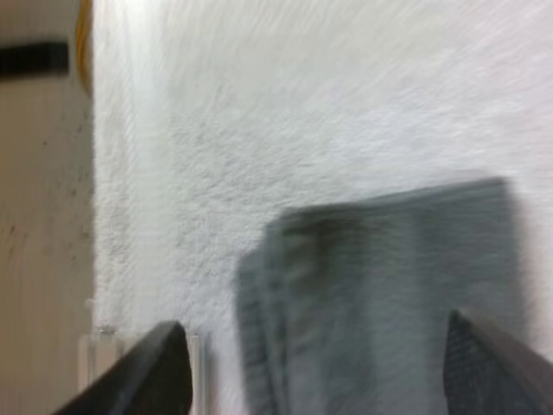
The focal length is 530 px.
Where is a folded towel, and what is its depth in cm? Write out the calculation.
Position in the image: (389, 286)
Edges: (236, 333), (527, 286)
Span in the image = √((527 - 236)² + (333 - 286)²) = 295 px
Physical span ≈ 14.5 cm
Distance = focal length × physical span / span in the image = 530 × 14.5 / 295 = 26.1 cm
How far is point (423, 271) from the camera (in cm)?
25.5
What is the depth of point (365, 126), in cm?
26.4
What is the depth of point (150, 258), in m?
0.291
